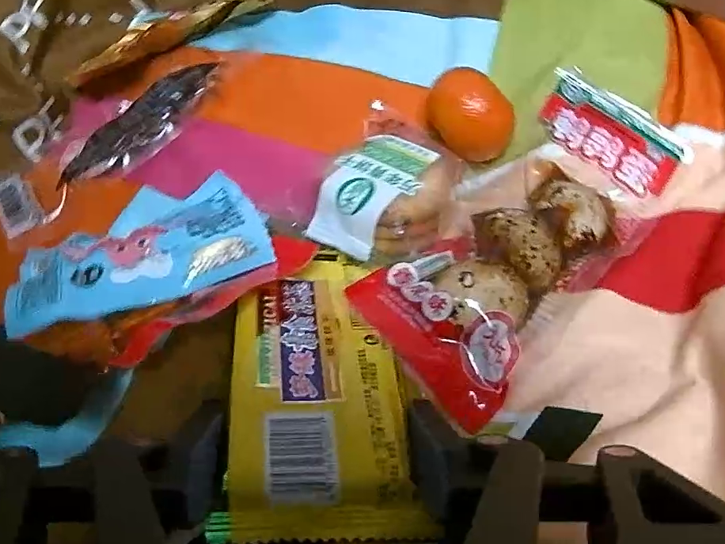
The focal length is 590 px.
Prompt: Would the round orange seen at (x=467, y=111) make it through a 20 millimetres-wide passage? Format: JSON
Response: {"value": false}

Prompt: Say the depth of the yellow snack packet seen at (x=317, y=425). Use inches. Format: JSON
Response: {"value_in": 5.2}

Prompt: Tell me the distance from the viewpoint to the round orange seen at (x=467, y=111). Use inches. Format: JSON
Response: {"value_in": 8.1}

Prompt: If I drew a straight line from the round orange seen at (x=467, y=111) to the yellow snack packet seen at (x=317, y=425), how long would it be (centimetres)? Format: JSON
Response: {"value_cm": 13.2}

